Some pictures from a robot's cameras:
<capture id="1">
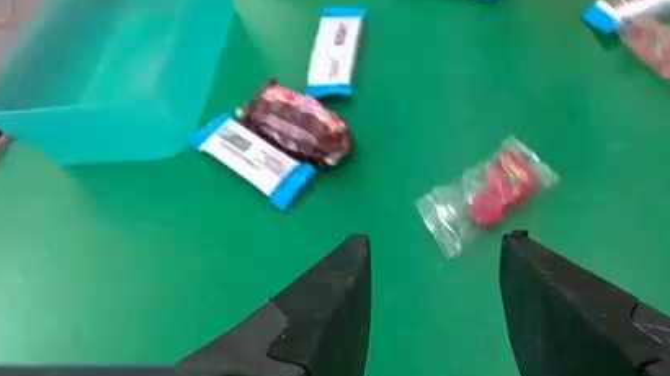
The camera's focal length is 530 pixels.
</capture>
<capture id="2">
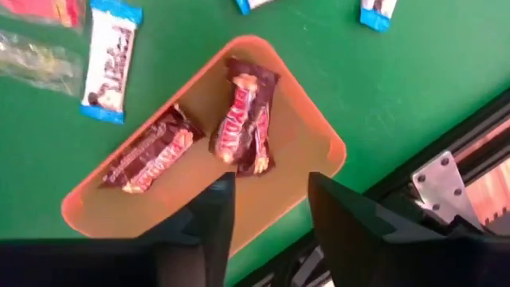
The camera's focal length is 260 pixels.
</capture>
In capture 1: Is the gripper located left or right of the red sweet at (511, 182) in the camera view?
left
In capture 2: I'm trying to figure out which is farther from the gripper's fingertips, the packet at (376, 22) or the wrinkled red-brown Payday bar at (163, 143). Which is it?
packet
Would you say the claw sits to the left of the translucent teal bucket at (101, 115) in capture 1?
no
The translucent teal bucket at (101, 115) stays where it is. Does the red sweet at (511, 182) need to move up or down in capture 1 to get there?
up
